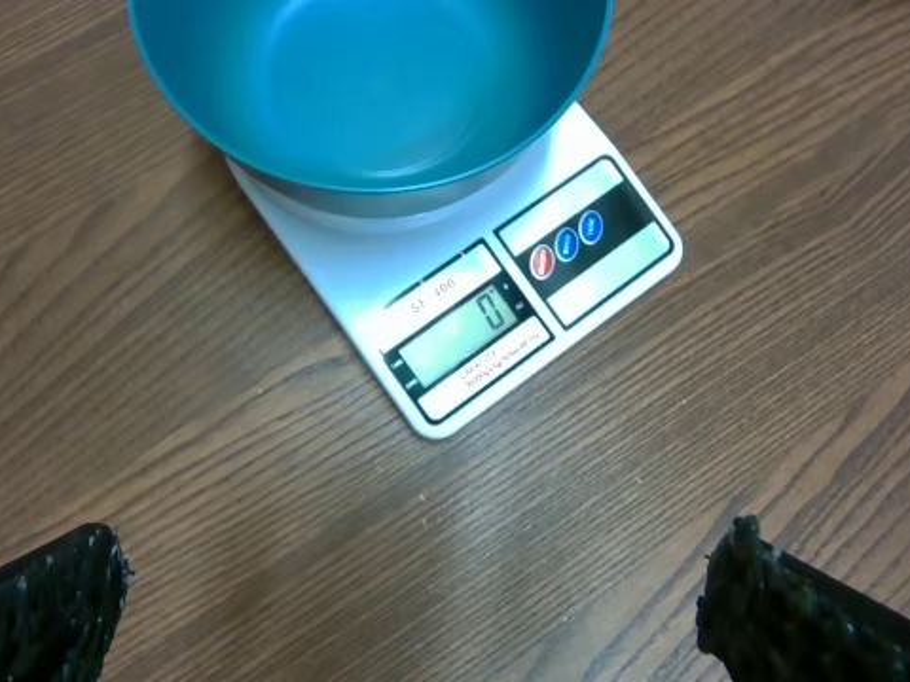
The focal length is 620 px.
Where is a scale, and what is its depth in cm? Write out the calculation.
Position in the image: (467, 287)
Edges: (328, 308), (591, 118)
Apparent size = √((591 - 328)² + (308 - 118)²) = 324 px
Physical size ≈ 15.1 cm
Distance = focal length × physical size / apparent size = 620 × 15.1 / 324 = 28.9 cm
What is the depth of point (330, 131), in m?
0.27
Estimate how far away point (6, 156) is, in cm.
30.2
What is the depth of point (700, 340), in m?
0.29
